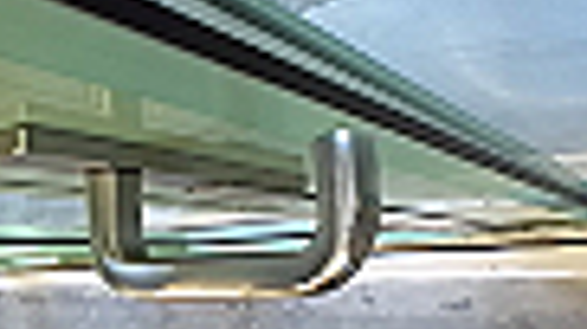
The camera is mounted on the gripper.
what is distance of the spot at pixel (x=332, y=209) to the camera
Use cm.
From the viewpoint of this photo, the spot at pixel (x=332, y=209) is 18cm away.
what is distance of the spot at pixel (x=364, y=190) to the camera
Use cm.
From the viewpoint of this photo, the spot at pixel (x=364, y=190) is 18cm away.
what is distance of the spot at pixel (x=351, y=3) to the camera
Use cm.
From the viewpoint of this photo, the spot at pixel (x=351, y=3) is 142cm away.
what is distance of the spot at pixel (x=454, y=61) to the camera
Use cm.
From the viewpoint of this photo, the spot at pixel (x=454, y=61) is 127cm away.
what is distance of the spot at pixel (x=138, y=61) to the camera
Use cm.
From the viewpoint of this photo, the spot at pixel (x=138, y=61) is 19cm away.
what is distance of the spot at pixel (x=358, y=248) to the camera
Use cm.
From the viewpoint of this photo, the spot at pixel (x=358, y=248) is 18cm away.
